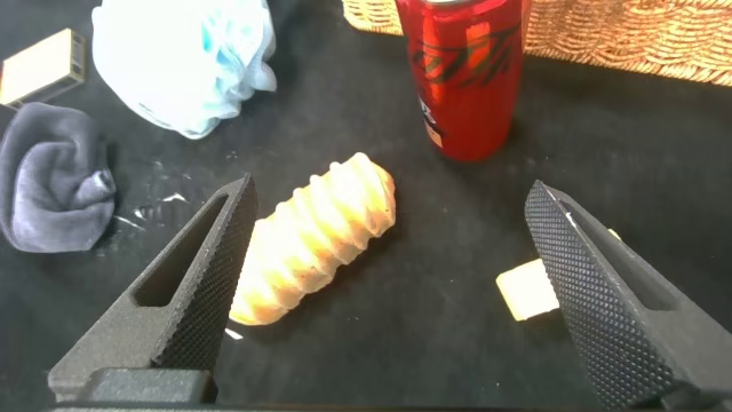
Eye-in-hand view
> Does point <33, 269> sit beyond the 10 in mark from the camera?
yes
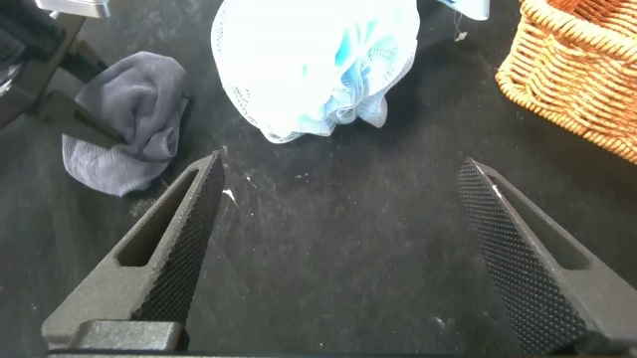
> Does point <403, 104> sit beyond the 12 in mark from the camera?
no
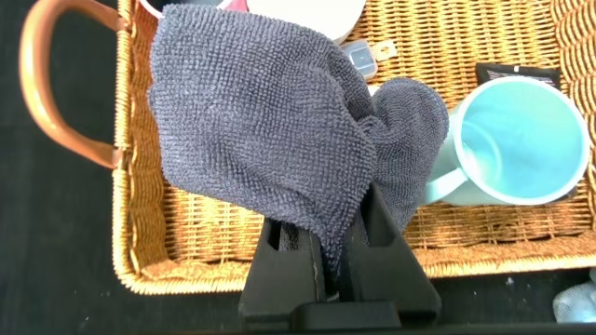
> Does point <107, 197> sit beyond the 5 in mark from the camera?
yes
